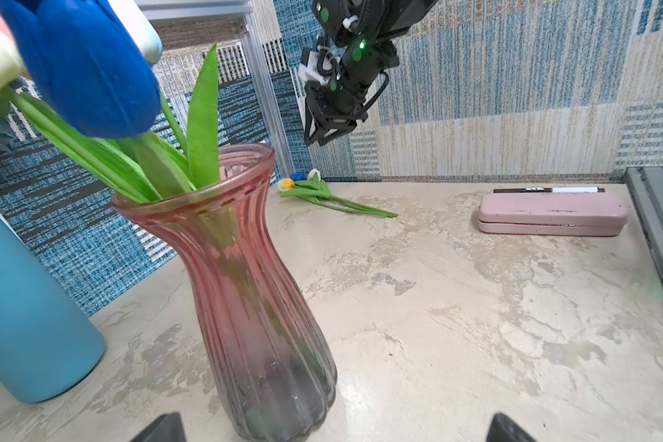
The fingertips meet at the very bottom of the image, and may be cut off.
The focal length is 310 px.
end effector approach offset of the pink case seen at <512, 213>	35 centimeters
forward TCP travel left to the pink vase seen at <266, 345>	11 centimeters
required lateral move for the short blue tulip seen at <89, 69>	Left
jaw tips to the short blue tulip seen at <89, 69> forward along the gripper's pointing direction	4 centimeters
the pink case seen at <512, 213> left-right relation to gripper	Right
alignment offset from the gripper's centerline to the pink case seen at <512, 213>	26 centimeters to the right; 6 centimeters down
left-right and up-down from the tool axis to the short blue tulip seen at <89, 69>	7 centimeters to the left; 9 centimeters up
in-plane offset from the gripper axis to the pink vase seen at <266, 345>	4 centimeters to the left; 7 centimeters down
